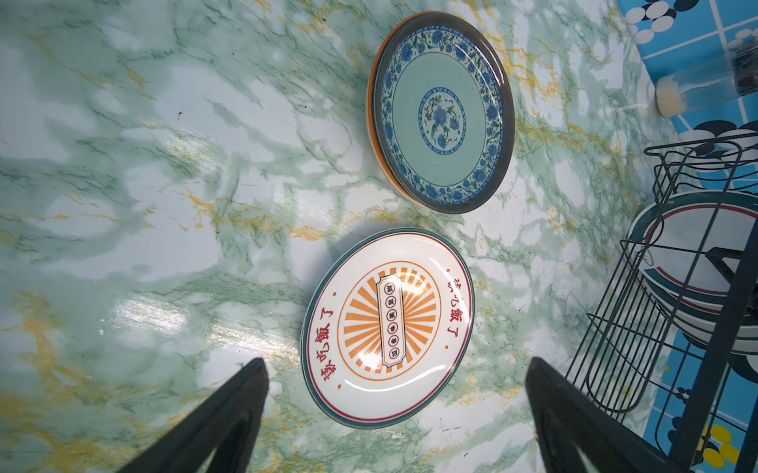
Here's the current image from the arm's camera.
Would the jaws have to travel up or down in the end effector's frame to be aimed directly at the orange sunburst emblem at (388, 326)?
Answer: The gripper should go down.
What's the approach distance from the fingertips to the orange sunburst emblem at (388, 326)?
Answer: About 5.0in along the axis.
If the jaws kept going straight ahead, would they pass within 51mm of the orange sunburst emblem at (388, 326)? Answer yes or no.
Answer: no
